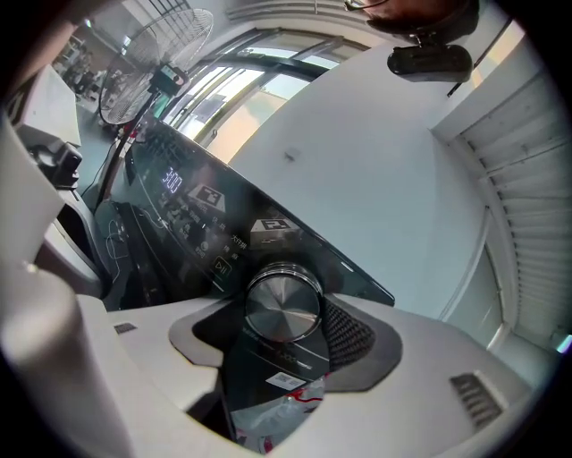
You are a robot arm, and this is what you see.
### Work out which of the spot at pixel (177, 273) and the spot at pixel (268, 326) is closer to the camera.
The spot at pixel (268, 326)

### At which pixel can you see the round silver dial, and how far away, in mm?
(283, 304), 89 mm

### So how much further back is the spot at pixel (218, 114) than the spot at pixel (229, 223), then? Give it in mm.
1261 mm

